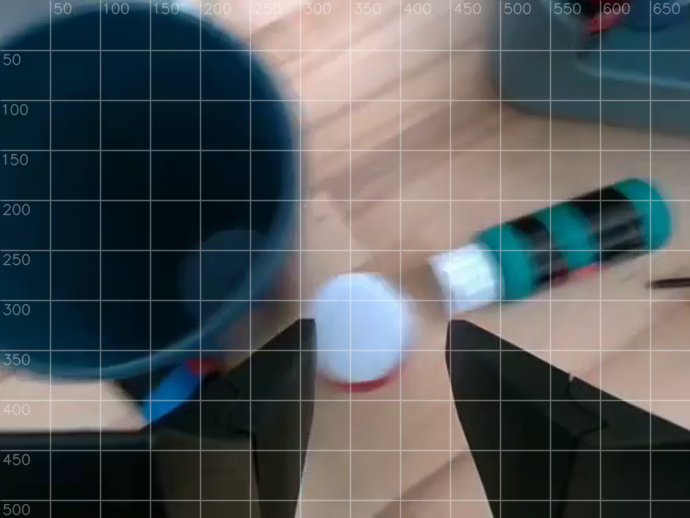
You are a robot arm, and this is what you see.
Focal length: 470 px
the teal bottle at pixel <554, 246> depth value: 7.3in
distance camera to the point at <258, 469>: 2.4in
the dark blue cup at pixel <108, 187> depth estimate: 5.9in
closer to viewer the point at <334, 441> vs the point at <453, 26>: The point at <334, 441>
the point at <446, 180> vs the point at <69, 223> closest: The point at <69, 223>
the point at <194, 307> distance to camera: 8.2in
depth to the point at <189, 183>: 6.9in
